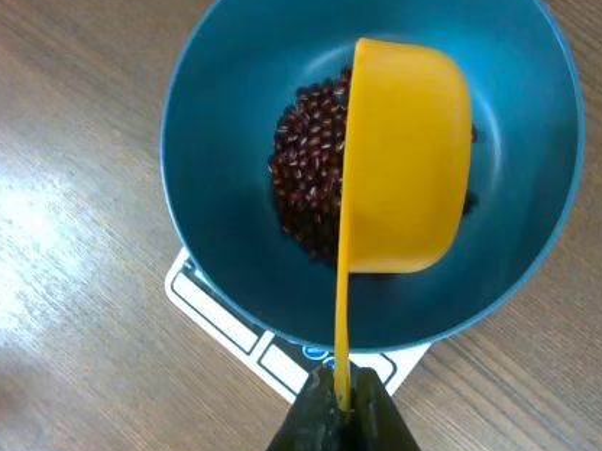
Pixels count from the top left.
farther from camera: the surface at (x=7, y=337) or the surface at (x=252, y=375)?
surface at (x=7, y=337)
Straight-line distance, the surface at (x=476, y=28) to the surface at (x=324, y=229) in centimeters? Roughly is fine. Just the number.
12
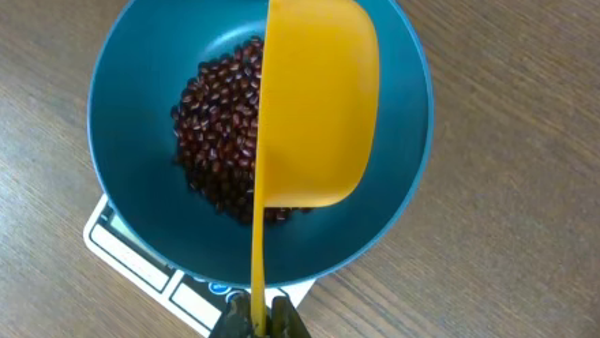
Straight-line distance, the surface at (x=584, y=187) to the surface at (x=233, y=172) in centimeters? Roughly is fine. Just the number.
23
